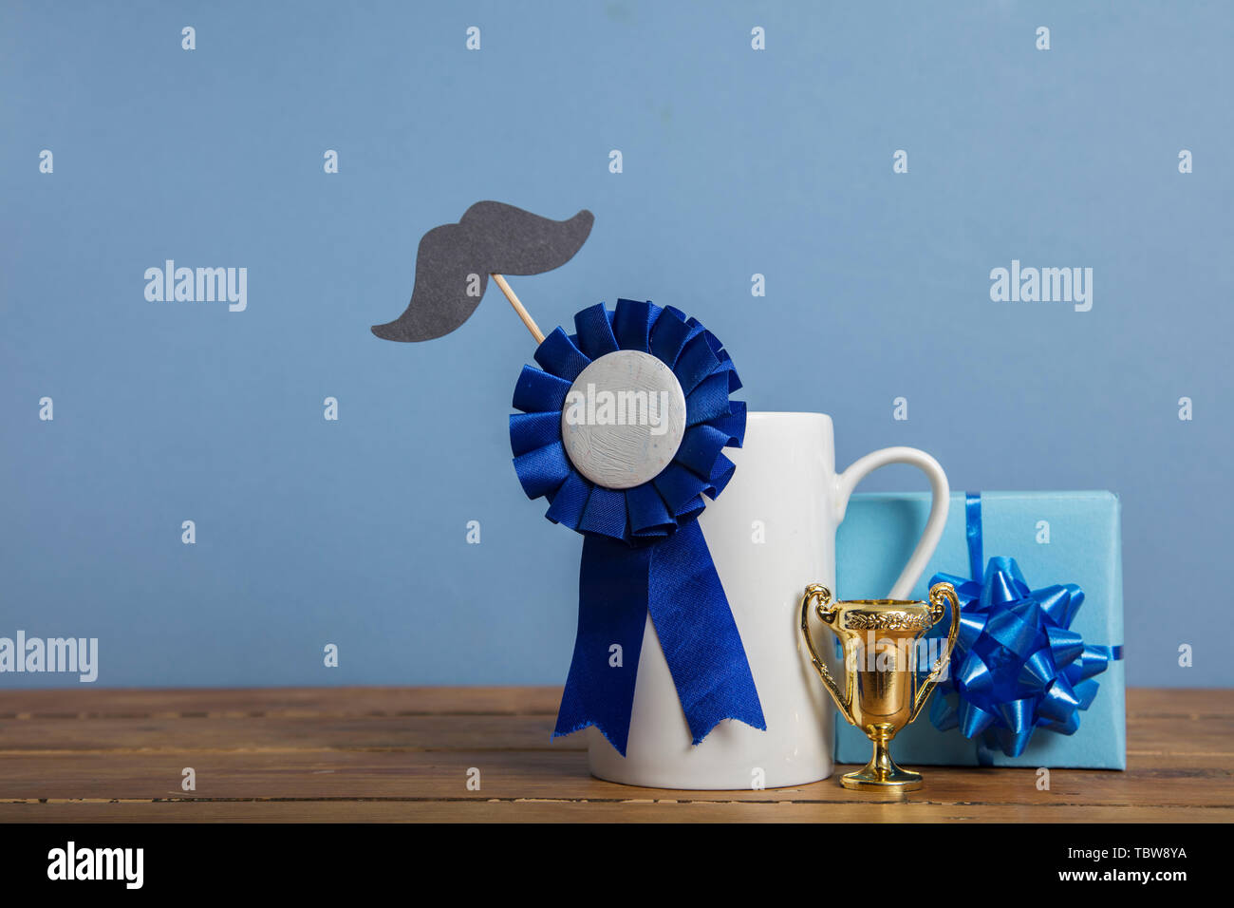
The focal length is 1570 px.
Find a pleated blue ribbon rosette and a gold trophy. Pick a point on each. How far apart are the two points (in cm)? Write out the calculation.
Pleated blue ribbon rosette: at (643, 525), depth ≈ 55.1 cm
Gold trophy: at (880, 670), depth ≈ 55.8 cm
Offset in the image plane ≈ 9.9 cm
Depth offset = 55.8 - 55.1 = 0.7 cm
Total distance = sqrt(offset in the image plane^2 + depth offset^2) = sqrt(9.9^2 + 0.7^2) = 9.9 cm
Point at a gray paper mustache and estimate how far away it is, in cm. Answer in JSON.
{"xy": [479, 258], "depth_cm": 62.1}
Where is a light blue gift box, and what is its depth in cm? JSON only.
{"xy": [1040, 566], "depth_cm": 60.6}
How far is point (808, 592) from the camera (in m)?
0.569
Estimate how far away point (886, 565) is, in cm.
60.9
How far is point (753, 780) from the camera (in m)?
0.558
